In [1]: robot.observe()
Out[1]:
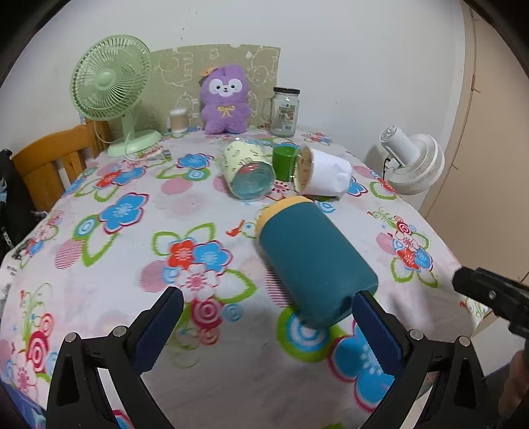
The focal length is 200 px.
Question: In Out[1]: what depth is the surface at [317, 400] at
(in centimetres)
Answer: 10.6cm.

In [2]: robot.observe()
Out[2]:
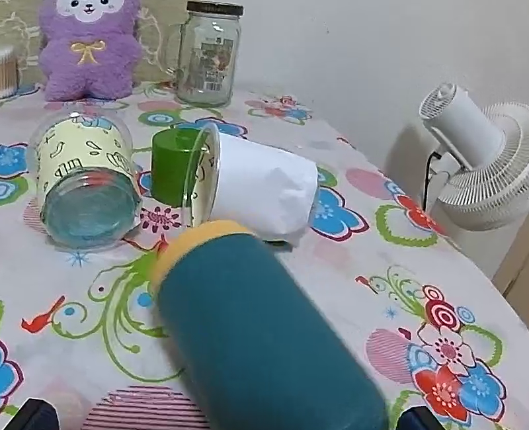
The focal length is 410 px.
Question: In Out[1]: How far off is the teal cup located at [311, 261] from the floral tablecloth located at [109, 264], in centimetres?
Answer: 21.0cm.

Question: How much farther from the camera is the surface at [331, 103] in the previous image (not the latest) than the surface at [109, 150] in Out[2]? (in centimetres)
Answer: 37.4cm.

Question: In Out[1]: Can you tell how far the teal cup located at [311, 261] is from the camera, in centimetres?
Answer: 14.0cm.

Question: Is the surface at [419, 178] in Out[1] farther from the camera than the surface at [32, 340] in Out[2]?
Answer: Yes.

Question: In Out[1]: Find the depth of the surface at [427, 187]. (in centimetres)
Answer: 56.2cm.

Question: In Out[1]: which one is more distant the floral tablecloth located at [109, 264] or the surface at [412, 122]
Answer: The surface at [412, 122].

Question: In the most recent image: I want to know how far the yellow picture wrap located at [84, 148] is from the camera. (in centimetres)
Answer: 21.9cm.

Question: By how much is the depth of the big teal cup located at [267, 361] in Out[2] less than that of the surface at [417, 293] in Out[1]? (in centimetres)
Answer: 5.1cm.

